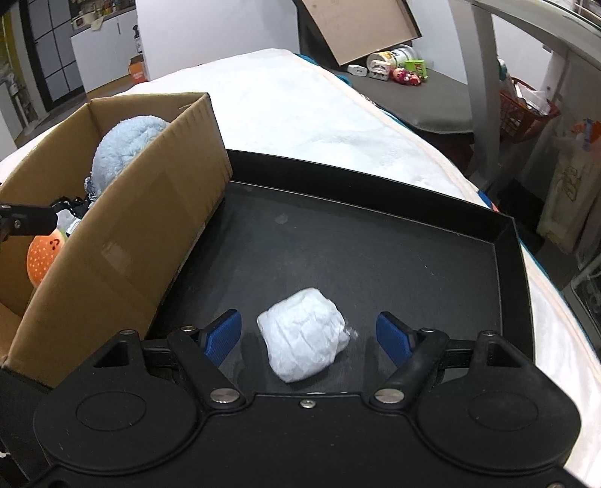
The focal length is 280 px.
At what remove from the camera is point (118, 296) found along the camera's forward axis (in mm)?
116

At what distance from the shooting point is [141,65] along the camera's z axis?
4.682 ft

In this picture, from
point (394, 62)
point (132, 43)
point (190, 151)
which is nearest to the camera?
point (190, 151)

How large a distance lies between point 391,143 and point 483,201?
116 millimetres

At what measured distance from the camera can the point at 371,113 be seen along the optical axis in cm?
33.1

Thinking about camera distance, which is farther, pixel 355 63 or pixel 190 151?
pixel 355 63

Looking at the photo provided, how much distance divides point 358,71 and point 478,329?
596mm

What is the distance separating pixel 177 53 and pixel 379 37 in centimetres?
111.3

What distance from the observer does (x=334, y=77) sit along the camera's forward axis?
0.412 meters

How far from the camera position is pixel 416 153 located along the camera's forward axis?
0.879 feet

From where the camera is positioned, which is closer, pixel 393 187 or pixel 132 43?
pixel 393 187

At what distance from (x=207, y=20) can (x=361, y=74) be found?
1106 mm

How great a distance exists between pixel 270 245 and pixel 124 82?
2.725m

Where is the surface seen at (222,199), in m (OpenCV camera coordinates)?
(-0.074, -0.043, 0.237)

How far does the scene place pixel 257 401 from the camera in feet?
0.180

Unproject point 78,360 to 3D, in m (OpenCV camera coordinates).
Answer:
(-0.105, 0.052, 0.088)

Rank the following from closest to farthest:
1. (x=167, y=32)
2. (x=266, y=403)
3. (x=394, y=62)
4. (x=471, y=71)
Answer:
(x=266, y=403), (x=471, y=71), (x=394, y=62), (x=167, y=32)

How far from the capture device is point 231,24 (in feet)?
3.569

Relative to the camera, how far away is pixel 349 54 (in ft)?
1.793

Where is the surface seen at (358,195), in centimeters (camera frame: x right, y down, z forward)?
(4.1, -4.3, 22.3)

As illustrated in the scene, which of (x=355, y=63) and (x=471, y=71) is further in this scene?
(x=355, y=63)

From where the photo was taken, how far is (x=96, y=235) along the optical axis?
0.099m

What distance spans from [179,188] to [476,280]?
219 millimetres
